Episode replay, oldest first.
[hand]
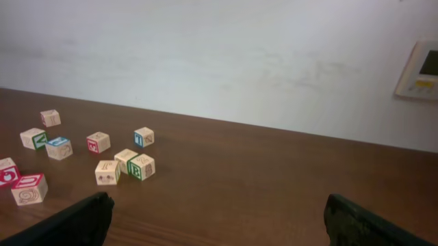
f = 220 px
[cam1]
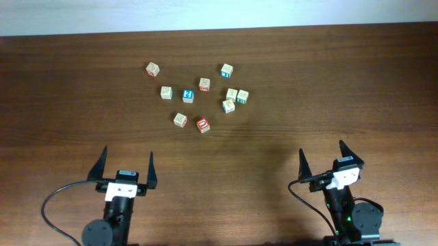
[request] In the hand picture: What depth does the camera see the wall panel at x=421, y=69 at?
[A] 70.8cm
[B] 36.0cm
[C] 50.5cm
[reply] [C] 50.5cm
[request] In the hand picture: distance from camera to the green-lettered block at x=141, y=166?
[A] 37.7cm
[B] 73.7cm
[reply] [A] 37.7cm
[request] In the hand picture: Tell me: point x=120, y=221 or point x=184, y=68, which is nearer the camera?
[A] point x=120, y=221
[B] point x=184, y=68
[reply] [A] point x=120, y=221
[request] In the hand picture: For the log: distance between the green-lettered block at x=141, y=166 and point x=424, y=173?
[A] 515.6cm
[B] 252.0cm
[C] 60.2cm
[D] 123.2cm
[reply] [C] 60.2cm
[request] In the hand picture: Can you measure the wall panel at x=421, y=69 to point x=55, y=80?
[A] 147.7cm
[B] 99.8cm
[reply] [B] 99.8cm
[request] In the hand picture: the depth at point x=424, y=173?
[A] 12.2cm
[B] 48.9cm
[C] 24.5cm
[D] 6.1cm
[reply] [B] 48.9cm
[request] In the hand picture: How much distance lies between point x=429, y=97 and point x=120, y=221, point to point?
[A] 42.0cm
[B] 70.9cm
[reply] [B] 70.9cm
